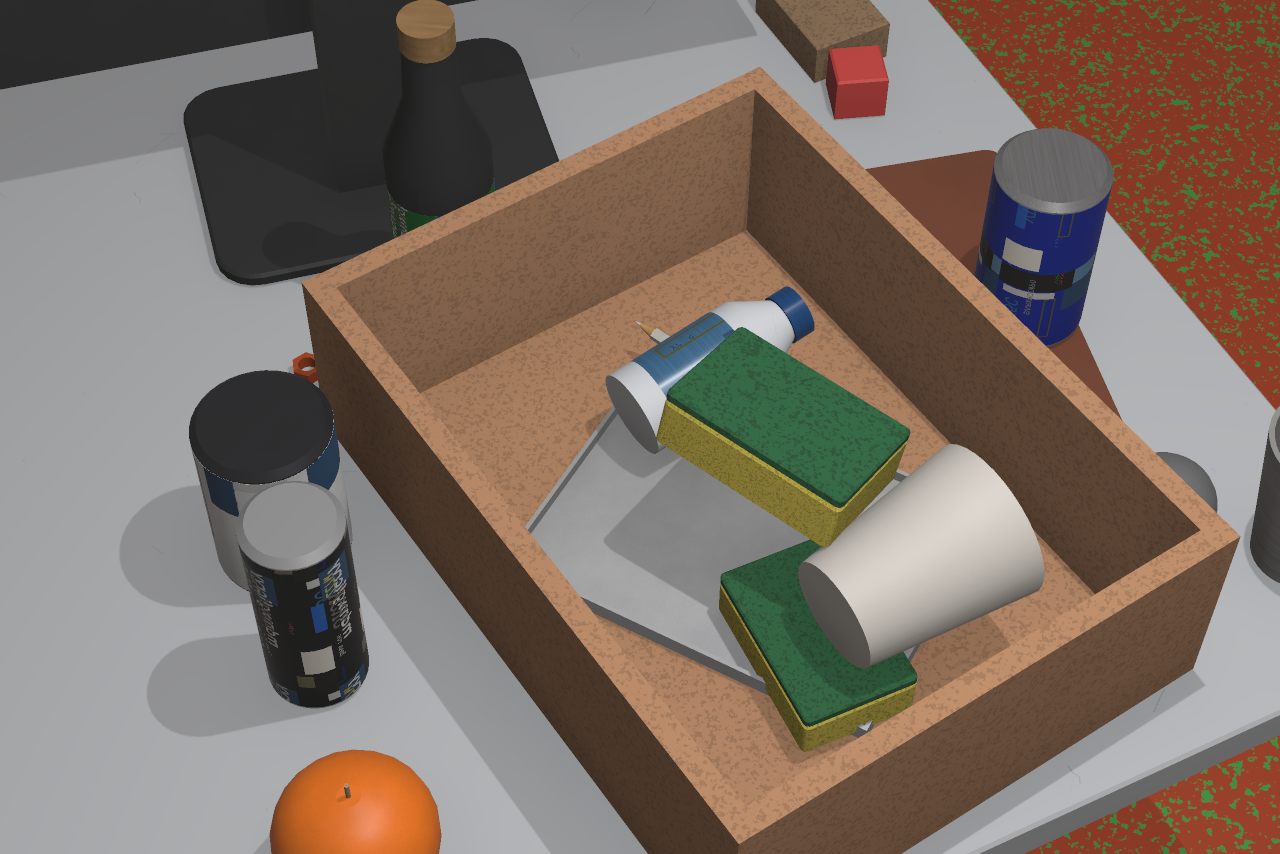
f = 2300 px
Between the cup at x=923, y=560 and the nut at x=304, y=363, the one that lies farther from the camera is the nut.
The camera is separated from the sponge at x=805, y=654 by 1.17 m.
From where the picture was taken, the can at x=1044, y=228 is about 1.26 m away.
